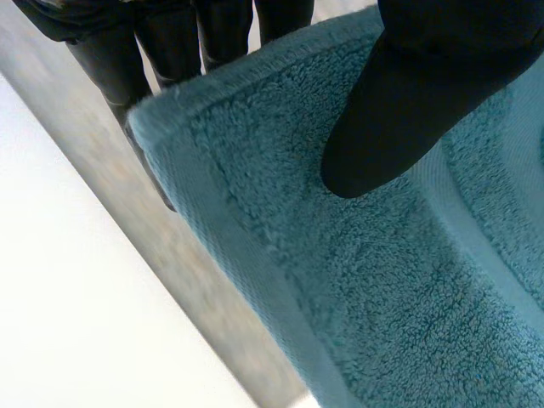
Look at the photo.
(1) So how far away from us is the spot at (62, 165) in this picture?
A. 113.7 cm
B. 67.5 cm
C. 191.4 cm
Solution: B
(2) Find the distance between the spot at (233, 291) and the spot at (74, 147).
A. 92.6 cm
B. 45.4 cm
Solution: B
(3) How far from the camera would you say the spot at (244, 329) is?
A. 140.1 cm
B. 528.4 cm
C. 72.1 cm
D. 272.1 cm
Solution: C
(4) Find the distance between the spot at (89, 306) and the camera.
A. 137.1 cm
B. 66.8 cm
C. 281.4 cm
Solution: B
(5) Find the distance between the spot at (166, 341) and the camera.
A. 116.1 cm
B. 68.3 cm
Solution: B
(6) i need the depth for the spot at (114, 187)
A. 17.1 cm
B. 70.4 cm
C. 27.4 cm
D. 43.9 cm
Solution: B
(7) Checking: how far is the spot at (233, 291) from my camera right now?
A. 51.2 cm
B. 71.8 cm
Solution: B
